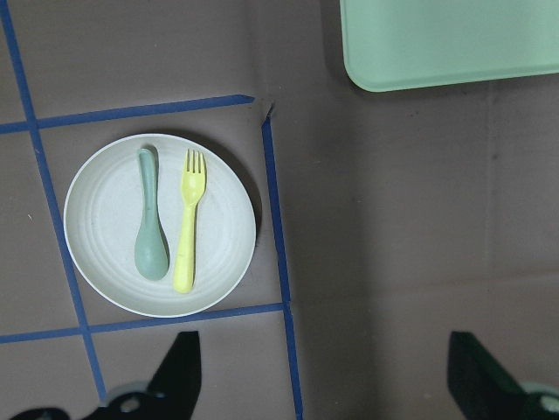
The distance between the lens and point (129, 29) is 16 in.
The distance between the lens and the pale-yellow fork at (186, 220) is 17 in.
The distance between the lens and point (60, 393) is 20 in.
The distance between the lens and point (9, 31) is 16 in.
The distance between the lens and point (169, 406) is 4 in.
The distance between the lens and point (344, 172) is 18 in.
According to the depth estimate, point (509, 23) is 16 in from the camera.
